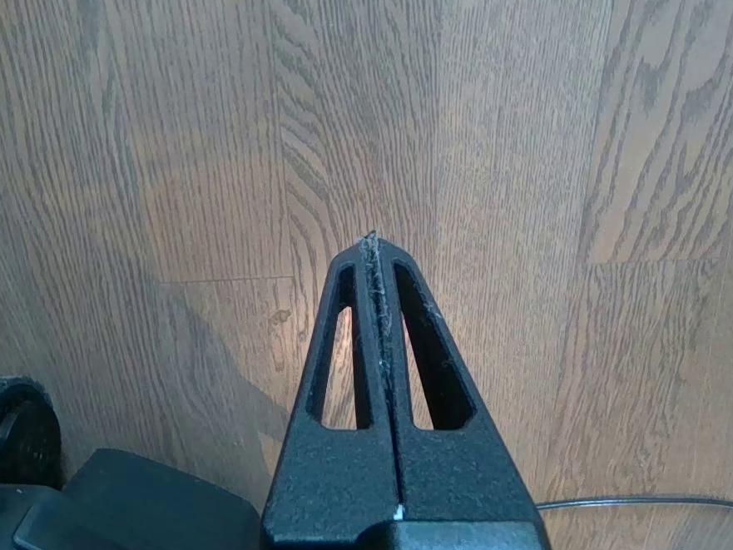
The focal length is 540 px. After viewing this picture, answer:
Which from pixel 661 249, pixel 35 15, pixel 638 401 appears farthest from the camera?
pixel 638 401

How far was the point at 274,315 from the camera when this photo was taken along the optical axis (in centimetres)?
48.8

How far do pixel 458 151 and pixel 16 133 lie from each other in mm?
357

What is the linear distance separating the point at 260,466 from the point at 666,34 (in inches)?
20.58

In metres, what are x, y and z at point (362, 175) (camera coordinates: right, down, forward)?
(-0.005, -0.081, 0.441)

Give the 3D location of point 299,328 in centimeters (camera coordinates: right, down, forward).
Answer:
(-6.3, 5.0, 49.4)

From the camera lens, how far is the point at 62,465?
21.55 inches

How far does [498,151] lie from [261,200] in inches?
7.73

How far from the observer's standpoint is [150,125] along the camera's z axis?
41.9 centimetres

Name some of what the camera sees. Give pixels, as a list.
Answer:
- cable [668,500]

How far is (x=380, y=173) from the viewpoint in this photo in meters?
0.441

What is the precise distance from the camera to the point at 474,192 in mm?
449

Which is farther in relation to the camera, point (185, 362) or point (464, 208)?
point (185, 362)

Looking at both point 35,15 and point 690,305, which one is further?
point 690,305

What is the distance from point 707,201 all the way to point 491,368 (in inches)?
8.91

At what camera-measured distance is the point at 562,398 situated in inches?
20.76

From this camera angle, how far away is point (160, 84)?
408mm

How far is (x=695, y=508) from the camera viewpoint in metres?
0.594
